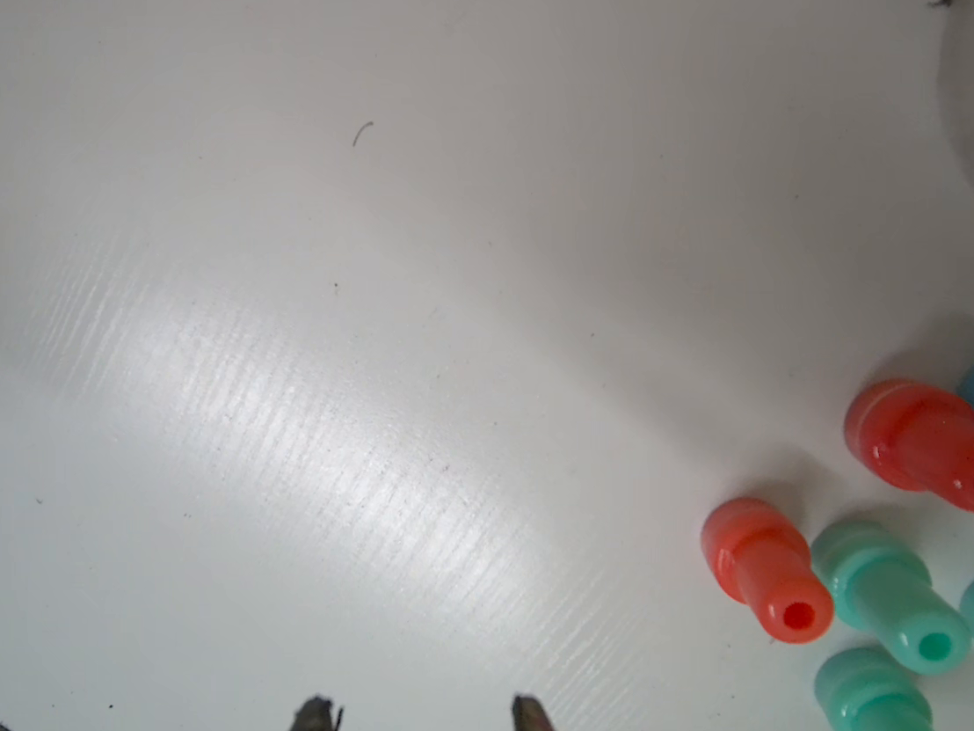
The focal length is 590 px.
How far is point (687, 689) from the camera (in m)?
0.20
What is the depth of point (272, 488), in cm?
19.9
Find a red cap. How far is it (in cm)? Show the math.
Location: (914, 434)
Edges: (924, 490), (955, 395)
Size in the image = sqrt((955 - 924)**2 + (490 - 395)**2) = 100 px
Real size ~ 2.6 cm
Depth = focal length * real size / size in the image = 590 * 2.6 / 100 = 15.3 cm
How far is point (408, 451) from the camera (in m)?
0.19
